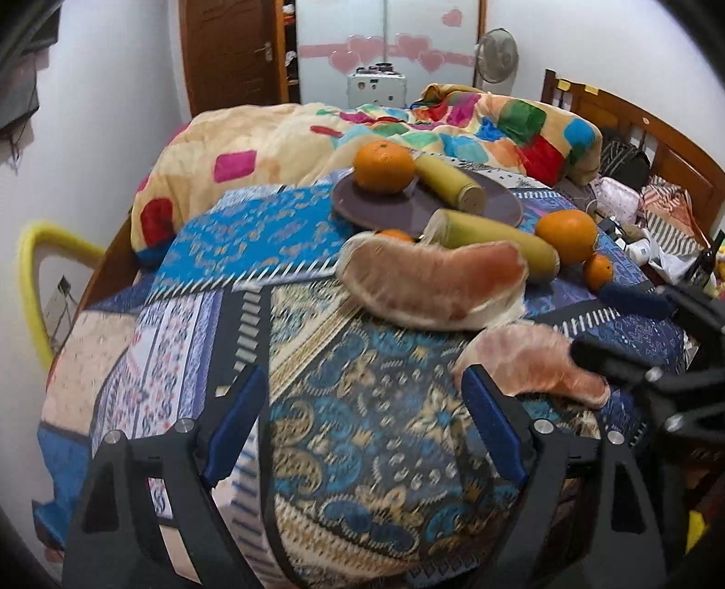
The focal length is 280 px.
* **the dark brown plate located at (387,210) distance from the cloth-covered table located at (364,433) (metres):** 0.21
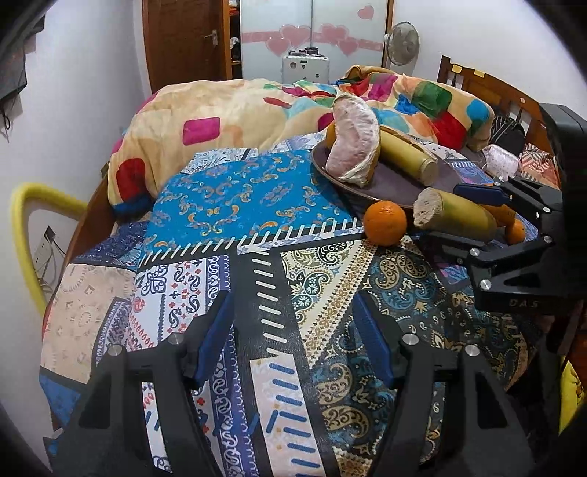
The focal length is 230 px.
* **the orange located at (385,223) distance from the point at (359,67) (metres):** 1.12
